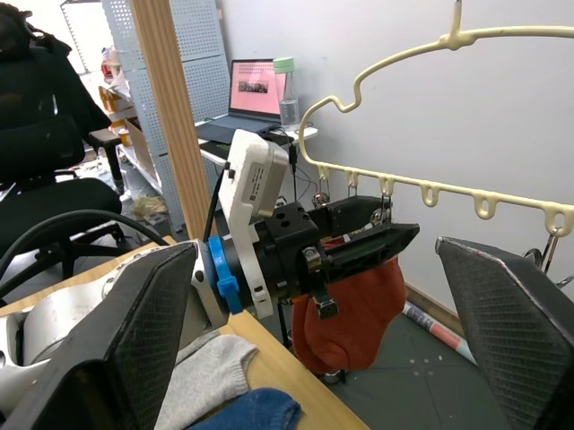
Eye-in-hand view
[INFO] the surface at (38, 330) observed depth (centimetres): 20
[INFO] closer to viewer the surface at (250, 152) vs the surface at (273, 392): surface at (250, 152)
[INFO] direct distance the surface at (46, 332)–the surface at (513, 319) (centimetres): 23
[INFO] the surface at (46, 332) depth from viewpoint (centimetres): 19
